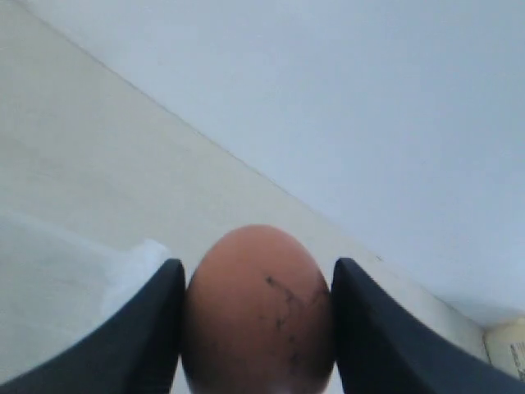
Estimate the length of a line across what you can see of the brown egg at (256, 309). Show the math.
True span ~ 3.8 cm
Edge pixels: (184, 309), (331, 309)
Apparent span = 331 - 184 = 147 px
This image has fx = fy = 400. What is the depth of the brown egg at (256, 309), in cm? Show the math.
Distance = focal length * true span / apparent span = 400 * 3.8 / 147 = 10.3 cm
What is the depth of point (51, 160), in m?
0.36
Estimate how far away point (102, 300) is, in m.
0.34
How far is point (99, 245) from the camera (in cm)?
35.8
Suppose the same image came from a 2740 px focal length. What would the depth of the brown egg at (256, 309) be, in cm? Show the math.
Distance = focal length * true span / apparent span = 2740 * 3.8 / 147 = 70.8 cm
